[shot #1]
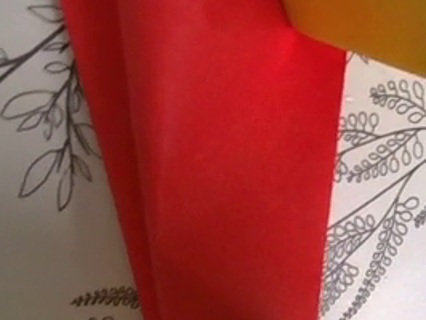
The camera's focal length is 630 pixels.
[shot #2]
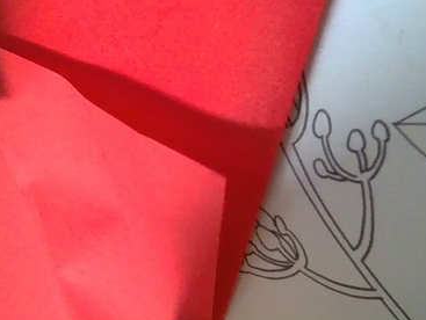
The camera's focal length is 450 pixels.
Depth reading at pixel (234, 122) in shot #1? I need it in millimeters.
97
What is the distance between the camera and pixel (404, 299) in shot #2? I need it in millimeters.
65
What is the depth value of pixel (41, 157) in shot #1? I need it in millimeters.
93
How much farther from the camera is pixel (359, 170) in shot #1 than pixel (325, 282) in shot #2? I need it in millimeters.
43
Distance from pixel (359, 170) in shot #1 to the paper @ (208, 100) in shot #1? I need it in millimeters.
35
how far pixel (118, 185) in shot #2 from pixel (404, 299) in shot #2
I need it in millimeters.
52
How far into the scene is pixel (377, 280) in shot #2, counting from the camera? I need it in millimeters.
66
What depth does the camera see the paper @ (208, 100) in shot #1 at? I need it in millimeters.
96
